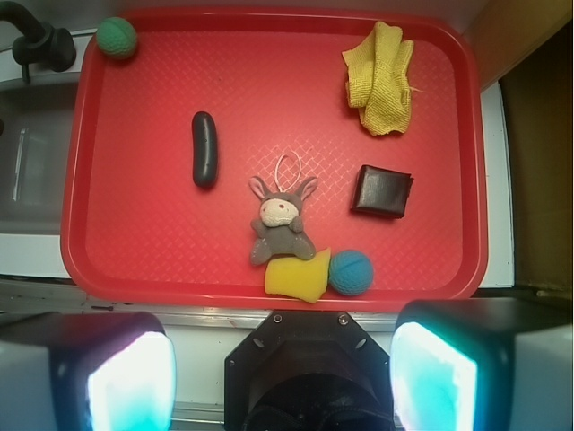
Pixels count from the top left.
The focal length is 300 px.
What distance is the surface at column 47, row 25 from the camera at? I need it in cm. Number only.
28.6

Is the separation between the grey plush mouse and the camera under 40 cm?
yes

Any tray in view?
yes

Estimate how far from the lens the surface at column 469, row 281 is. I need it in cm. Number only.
27.8

